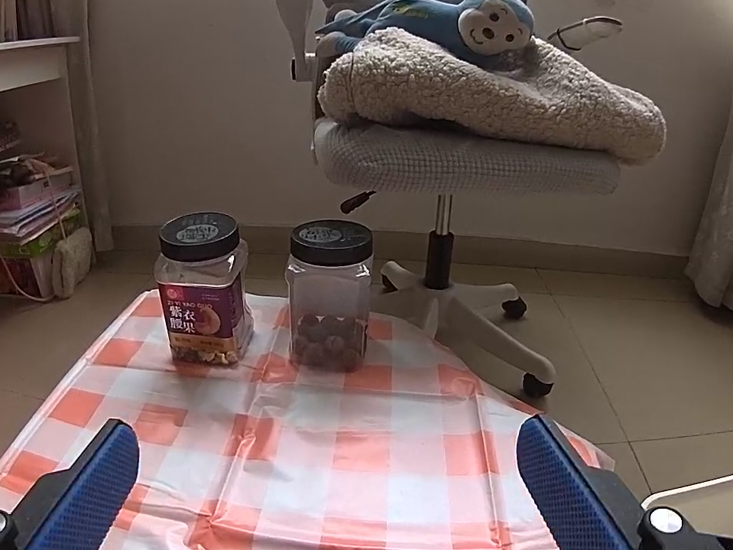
Would the robot find the labelled jar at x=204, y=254 too wide for its fingers, which open to 5.7 centimeters? Answer in JSON. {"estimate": true}
Horizontal centring check: should the labelled jar move left or right, with the camera held still? Answer in JSON. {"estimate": "right"}
